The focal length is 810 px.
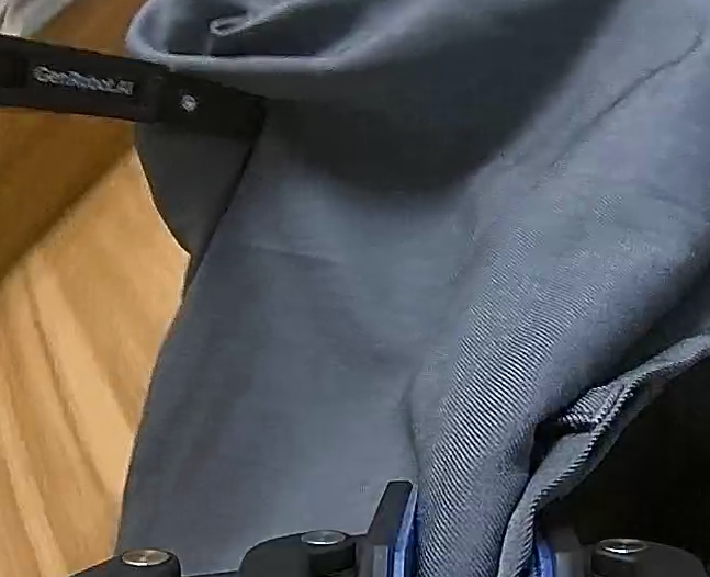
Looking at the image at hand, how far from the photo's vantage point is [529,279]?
134 millimetres

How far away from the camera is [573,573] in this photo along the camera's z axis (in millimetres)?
93

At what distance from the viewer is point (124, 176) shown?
64.7cm

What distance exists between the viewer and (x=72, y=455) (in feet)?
1.506

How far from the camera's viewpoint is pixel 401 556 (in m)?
0.098

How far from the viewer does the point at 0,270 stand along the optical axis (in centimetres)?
63.1

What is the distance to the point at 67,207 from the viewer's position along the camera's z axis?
63.0 cm

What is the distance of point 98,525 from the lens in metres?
0.405
